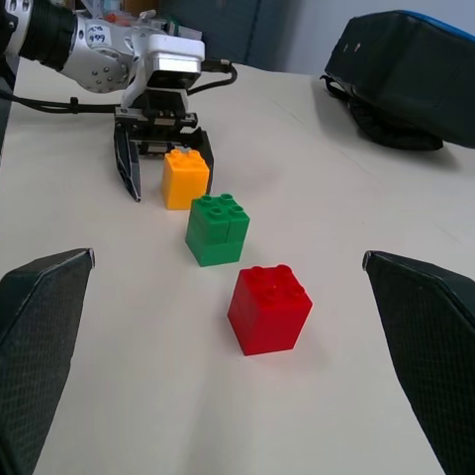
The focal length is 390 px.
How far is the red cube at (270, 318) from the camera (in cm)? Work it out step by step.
Actual size ≈ 4.7 cm
Edges: (264, 266), (275, 351)
Size in the image = √((275 − 264)² + (351 − 266)²) = 86 px
Distance from the camera = focal length × actual size ÷ size in the image = 390 × 4.7 ÷ 86 = 21.3 cm
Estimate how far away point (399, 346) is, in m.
0.085
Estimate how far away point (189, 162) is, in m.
0.307
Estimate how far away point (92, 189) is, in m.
0.321
